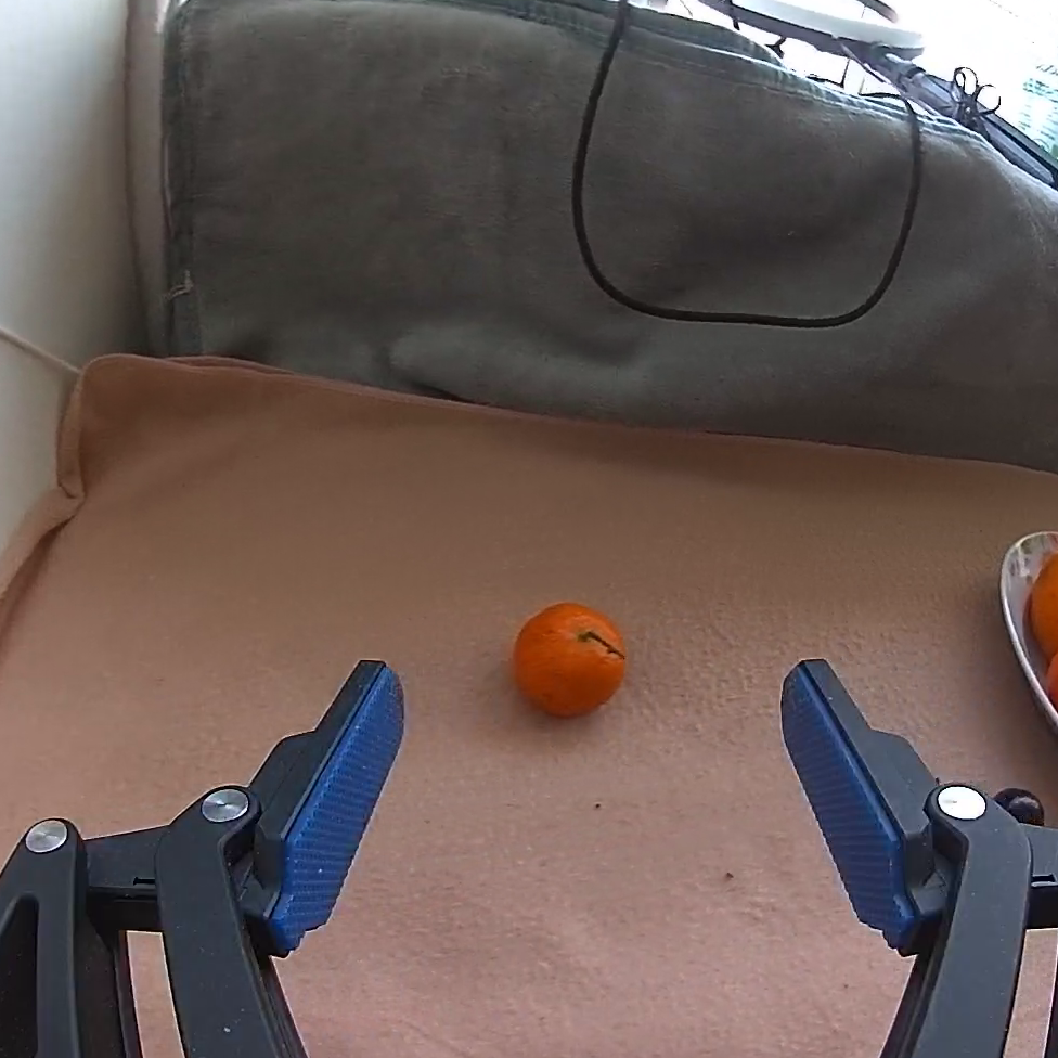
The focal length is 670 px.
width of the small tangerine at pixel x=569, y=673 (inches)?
1.5 inches
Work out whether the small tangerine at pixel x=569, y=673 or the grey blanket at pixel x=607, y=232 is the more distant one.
the grey blanket
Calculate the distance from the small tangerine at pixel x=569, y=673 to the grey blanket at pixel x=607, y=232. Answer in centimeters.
17.5 centimeters
